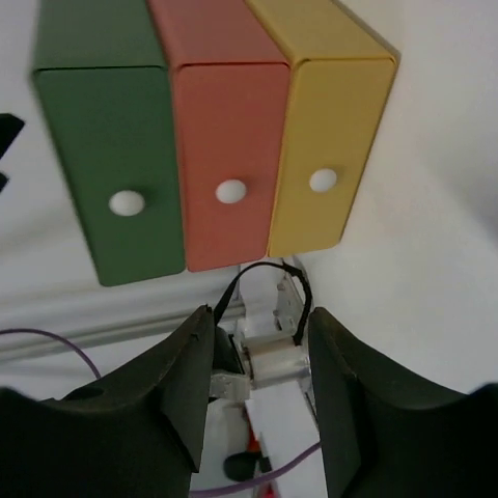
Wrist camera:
how much further does the gripper need to advance to be level with the yellow container at (342, 72)
(in millimetres)
Answer:
176mm
After going 80mm forward, am I still short of the white knob at (127, 202)? True or false?
Answer:
true
What lateral correction lines the TCP up with the red-orange container at (230, 72)? (in millimetres)
Answer:
left 19mm
Where's the white knob at (127, 202) relative to the claw, left or right?
Answer:
left
What's the range from the camera to the green container at (101, 77)? (in millimetres)
Answer:
225mm
Right or left: which way to slide the gripper toward the green container at (101, 77)?
Answer:
left
Left or right of the claw is the yellow container at (342, 72)?
Answer:
right
